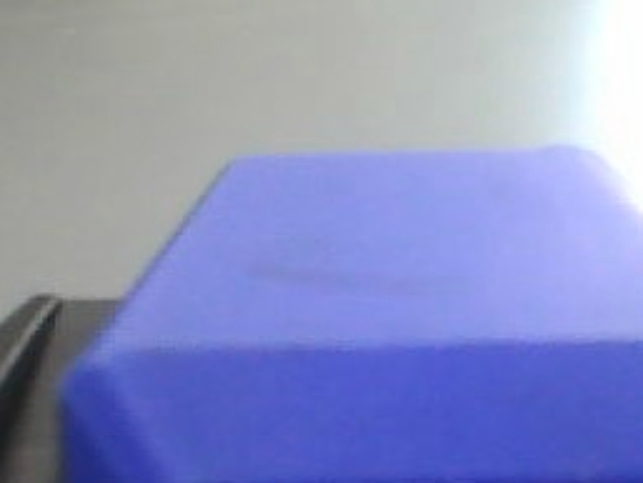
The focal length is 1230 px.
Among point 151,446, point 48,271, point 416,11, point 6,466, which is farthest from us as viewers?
point 416,11

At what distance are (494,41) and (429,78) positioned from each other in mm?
209

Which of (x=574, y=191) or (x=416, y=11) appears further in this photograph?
(x=416, y=11)

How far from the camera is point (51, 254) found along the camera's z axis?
200.1 centimetres

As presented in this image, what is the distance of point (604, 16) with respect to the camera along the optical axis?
8.415ft

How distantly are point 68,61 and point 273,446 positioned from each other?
2.592 metres

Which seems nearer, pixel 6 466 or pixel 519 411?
pixel 519 411

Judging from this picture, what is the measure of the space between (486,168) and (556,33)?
2487mm

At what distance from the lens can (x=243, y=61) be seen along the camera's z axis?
2518 millimetres

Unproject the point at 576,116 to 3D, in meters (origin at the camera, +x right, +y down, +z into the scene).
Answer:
(0.468, -0.229, 2.224)

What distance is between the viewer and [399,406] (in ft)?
0.249

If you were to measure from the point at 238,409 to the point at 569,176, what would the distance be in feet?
0.144

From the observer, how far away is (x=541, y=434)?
0.241ft

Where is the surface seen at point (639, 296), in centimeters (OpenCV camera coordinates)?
(2.2, 0.4, 8.3)

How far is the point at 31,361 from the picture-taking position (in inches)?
4.41

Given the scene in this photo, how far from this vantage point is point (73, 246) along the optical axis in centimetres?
200.9

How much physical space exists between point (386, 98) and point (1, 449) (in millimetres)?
2264

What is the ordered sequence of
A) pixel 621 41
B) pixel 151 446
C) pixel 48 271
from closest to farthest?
pixel 151 446 → pixel 48 271 → pixel 621 41

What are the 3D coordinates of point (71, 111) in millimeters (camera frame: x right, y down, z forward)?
(-477, -252, 2396)

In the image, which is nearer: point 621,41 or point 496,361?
point 496,361

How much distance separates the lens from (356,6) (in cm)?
270.6

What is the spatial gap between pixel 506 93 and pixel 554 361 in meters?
2.278

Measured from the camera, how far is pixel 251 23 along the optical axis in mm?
2671
